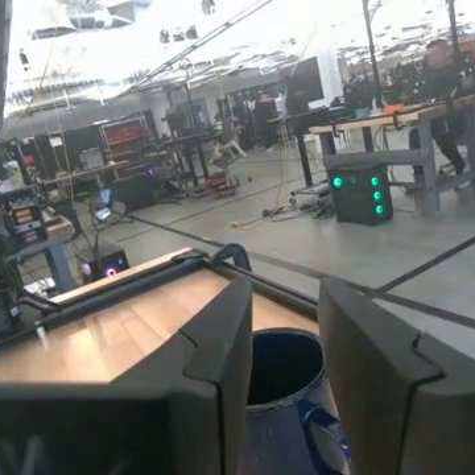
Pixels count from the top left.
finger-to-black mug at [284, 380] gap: 0.279 m
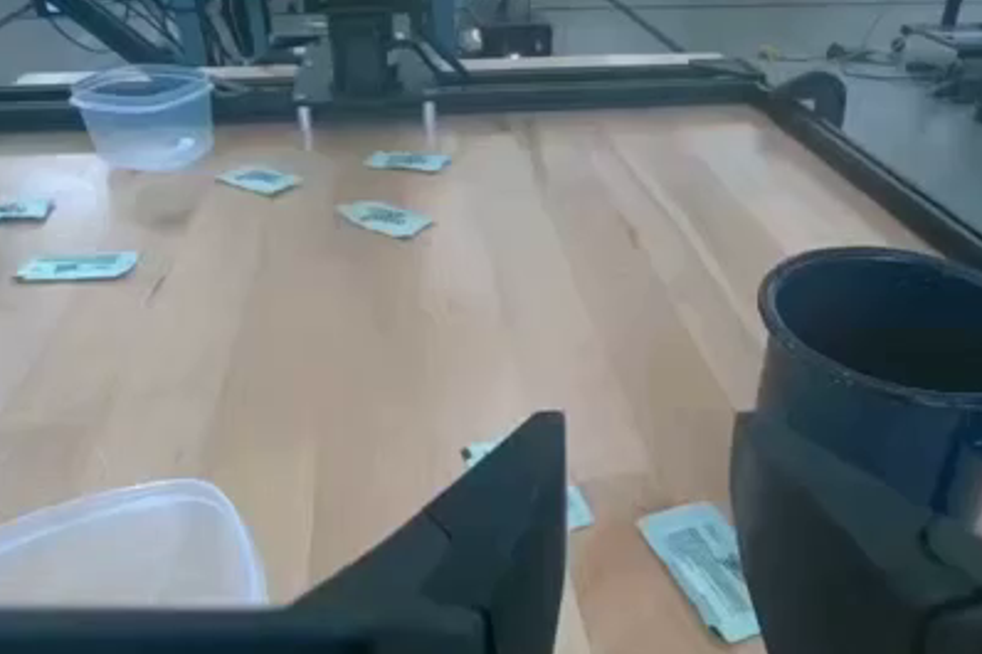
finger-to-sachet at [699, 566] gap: 0.206 m
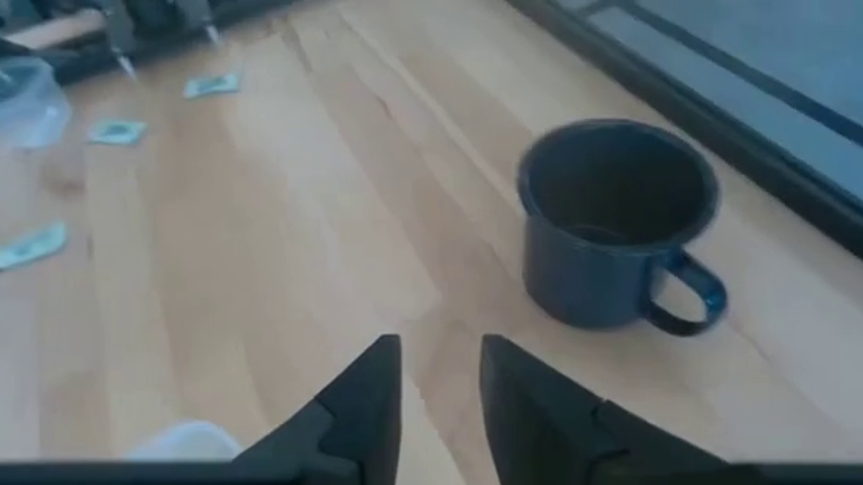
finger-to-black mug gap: 0.274 m
